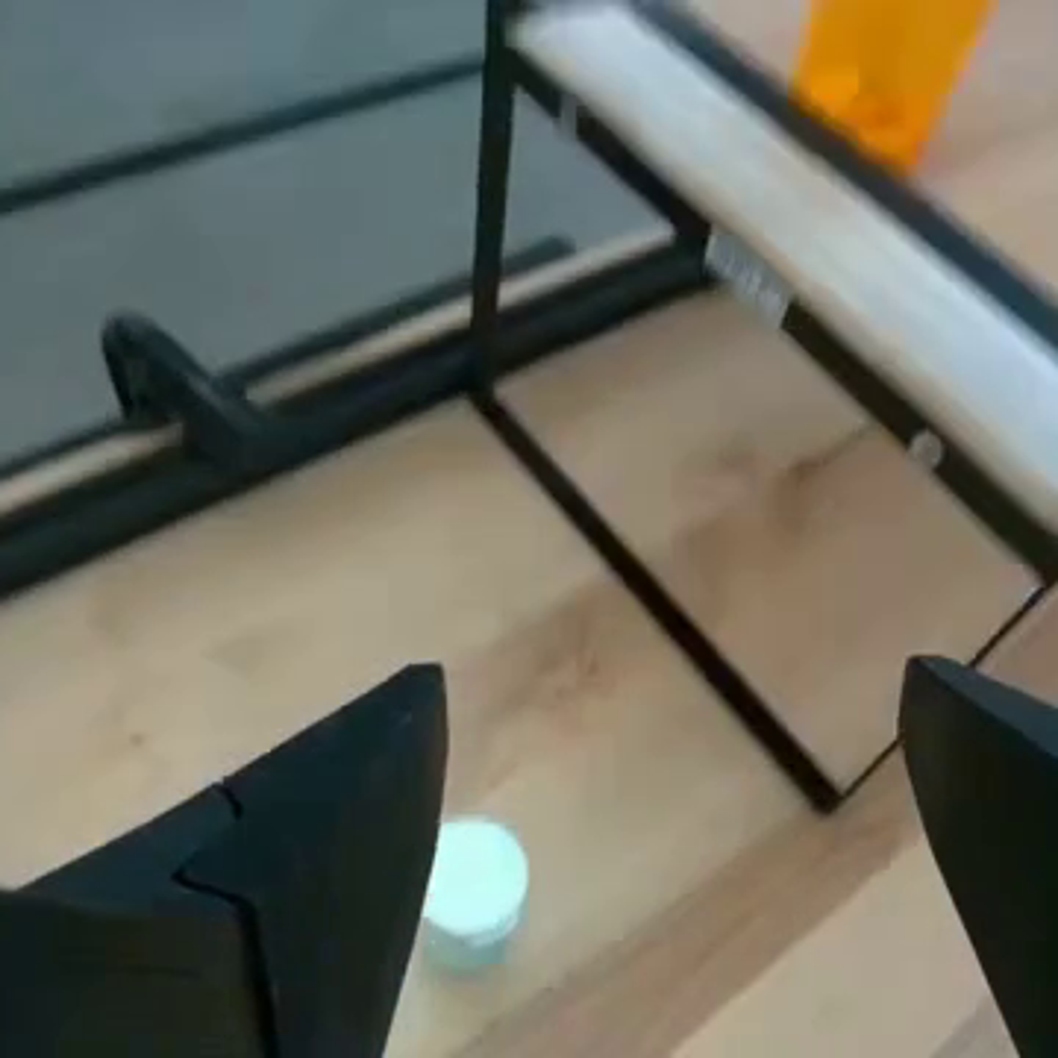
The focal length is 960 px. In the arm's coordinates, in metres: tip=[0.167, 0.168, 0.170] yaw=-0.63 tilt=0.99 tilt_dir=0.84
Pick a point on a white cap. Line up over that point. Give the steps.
White cap: at (480, 868)
Spot straight below the gripper: (529, 1006)
Offset right in the picture ≈ -0.017 m
Offset up in the picture ≈ 0.017 m
Picture right, in the arm's axes = (cos(yaw), sin(yaw)) = (cos(-0.63), sin(-0.63)) = (0.808, -0.589)
Picture up, in the arm's axes = (-sin(yaw), cos(yaw)) = (0.589, 0.808)
Move = offset right × picture right + offset up × picture up = -0.017 × (0.808, -0.589) + 0.017 × (0.589, 0.808) = (-0.004, 0.024) m
Goal = tip + move = (0.167, 0.168) + (-0.004, 0.024) = (0.163, 0.192) m
Length of the move = √((-0.004)² + 0.024²) = 0.024 m
Lined up to begin with (within 0.02 m)? 0.024 ≥ 0.02, so no
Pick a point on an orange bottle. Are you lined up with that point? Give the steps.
Orange bottle: at (880, 89)
Spot straight below the gripper: (529, 1006)
Offset right in the picture ≈ 0.063 m
Offset up in the picture ≈ 0.171 m
Picture right, in the arm's axes = (cos(yaw), sin(yaw)) = (cos(-0.63), sin(-0.63)) = (0.808, -0.589)
Picture up, in the arm's axes = (-sin(yaw), cos(yaw)) = (0.589, 0.808)
Move = offset right × picture right + offset up × picture up = 0.063 × (0.808, -0.589) + 0.171 × (0.589, 0.808) = (0.152, 0.101) m
Goal = tip + move = (0.167, 0.168) + (0.152, 0.101) = (0.319, 0.269) m
Length of the move = √(0.152² + 0.101²) = 0.182 m
Lined up (within 0.02 m)? 0.182 ≥ 0.02, so no
